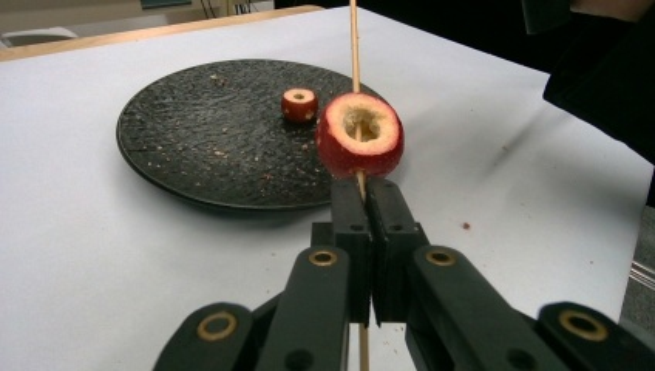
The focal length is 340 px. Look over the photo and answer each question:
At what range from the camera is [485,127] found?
1.080 feet

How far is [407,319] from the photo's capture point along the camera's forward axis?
3.07 inches

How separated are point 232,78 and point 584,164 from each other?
1.077 feet

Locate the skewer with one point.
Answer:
(354, 47)

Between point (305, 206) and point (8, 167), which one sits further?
point (8, 167)

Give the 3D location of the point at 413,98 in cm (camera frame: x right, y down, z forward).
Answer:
(9.2, -9.5, 36.2)

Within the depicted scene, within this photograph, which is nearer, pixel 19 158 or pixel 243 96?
pixel 19 158

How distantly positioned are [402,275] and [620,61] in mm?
220

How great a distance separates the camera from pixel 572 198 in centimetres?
25.7

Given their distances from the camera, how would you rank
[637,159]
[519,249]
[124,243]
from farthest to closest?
1. [637,159]
2. [519,249]
3. [124,243]

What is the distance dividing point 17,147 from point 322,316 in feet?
0.924

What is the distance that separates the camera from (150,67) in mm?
344

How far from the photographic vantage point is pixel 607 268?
20.8 cm

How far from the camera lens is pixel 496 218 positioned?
0.232 metres

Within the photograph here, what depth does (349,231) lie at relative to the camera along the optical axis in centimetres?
8.0

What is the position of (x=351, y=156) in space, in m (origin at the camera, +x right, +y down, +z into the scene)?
(0.009, -0.011, 0.130)

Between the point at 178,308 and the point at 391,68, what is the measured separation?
36.1 centimetres

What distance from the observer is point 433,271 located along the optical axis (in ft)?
0.219

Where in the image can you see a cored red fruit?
(359, 135)
